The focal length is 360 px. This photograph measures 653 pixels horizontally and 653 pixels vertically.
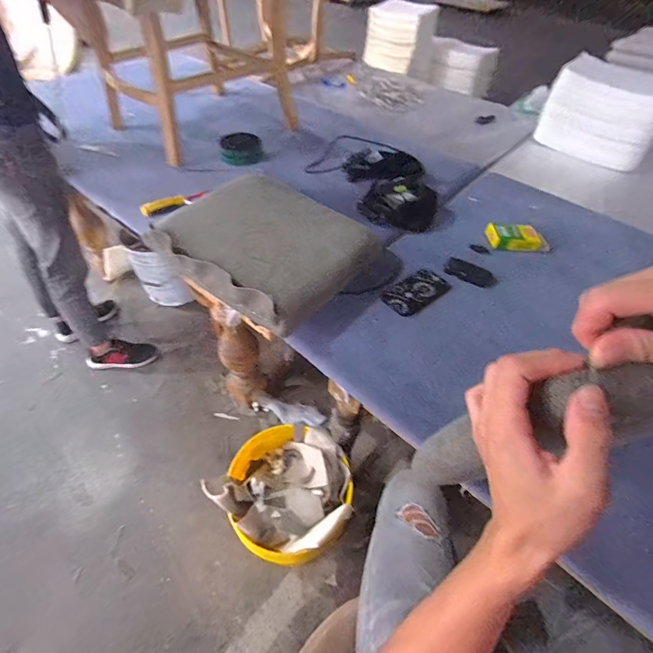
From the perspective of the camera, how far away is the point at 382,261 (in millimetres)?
829

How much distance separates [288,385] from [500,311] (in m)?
0.858

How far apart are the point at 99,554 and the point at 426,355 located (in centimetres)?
115.0

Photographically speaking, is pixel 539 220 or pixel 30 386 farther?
pixel 30 386

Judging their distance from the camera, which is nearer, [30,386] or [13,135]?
[13,135]

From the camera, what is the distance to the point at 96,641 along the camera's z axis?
987 millimetres

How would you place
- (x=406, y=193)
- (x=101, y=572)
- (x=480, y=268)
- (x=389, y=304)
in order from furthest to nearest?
1. (x=101, y=572)
2. (x=406, y=193)
3. (x=480, y=268)
4. (x=389, y=304)

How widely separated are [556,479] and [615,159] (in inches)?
74.11

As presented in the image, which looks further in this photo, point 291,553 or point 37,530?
point 37,530

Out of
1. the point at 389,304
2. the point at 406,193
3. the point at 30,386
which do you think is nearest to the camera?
the point at 389,304

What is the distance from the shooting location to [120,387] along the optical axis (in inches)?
56.52

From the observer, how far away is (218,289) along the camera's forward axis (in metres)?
0.724

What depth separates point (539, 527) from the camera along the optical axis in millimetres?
241

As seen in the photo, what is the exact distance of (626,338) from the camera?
236 millimetres

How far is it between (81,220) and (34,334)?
54.5 centimetres

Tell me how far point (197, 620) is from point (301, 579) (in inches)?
12.12

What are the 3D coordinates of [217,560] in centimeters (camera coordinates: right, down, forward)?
(-33.4, 71.5, 111.1)

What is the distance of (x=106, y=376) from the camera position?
4.816 ft

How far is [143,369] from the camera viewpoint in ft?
4.865

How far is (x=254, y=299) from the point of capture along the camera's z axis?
0.685 meters

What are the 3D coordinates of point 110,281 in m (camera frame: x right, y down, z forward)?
(-1.062, -0.221, 1.789)

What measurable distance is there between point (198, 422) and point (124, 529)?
382mm

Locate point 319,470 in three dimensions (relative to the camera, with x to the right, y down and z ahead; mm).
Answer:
(-19, 381, 962)
